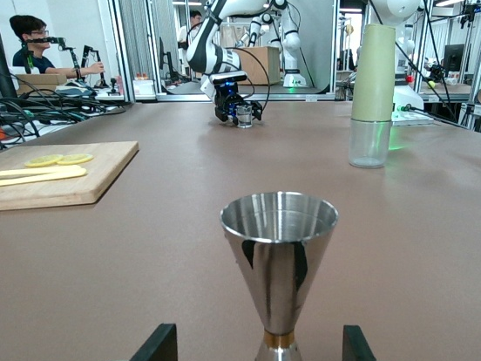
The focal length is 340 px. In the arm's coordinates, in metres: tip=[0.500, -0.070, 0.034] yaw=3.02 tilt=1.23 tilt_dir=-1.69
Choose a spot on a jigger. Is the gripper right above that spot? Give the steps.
Jigger: pixel (277, 232)
Where the gripper would land: (261, 336)
Error right in the image ≈ 0.009 m
Error up in the image ≈ 0.010 m
Image right, in the arm's axes = (cos(yaw), sin(yaw)) = (cos(3.02), sin(3.02)) = (-0.993, 0.121)
Image up, in the arm's axes = (-sin(yaw), cos(yaw)) = (-0.121, -0.993)
Move = error right × image right + error up × image up = 0.009 × (-0.993, 0.121) + 0.010 × (-0.121, -0.993) = (-0.010, -0.009) m
Target = tip + move = (0.500, -0.070) + (-0.010, -0.009) = (0.490, -0.079) m
Distance to move = √((-0.010)² + (-0.009)²) = 0.013 m
Lined up (within 0.02 m)? 0.013 < 0.02, so yes
